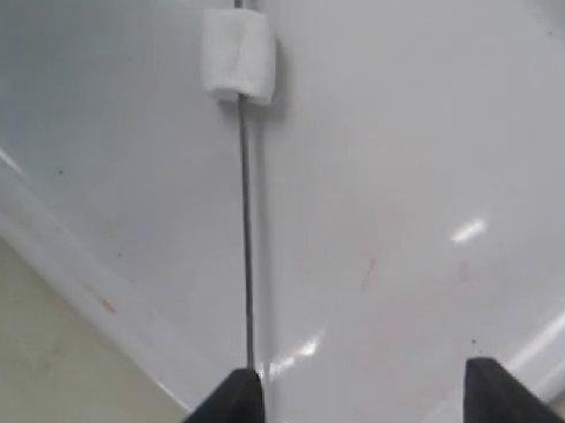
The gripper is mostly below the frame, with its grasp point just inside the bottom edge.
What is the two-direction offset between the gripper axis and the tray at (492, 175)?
Right: 4.4 centimeters; up: 3.2 centimeters.
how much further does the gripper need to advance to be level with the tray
8.5 centimeters.
